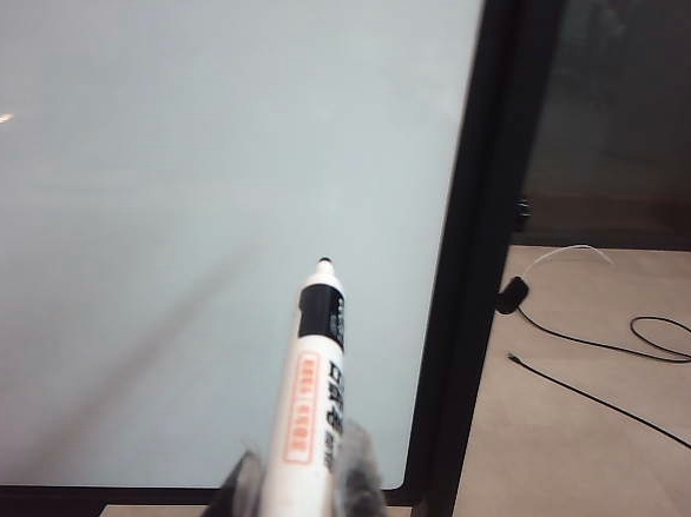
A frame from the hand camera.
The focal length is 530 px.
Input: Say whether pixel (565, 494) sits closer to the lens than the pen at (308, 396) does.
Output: no
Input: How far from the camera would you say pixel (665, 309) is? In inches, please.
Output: 82.4 inches
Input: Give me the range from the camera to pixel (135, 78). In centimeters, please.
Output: 26.9 centimeters
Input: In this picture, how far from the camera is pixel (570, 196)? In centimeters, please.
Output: 250.5 centimeters
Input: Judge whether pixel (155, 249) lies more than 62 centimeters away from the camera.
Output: no
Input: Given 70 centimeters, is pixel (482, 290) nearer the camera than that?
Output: yes
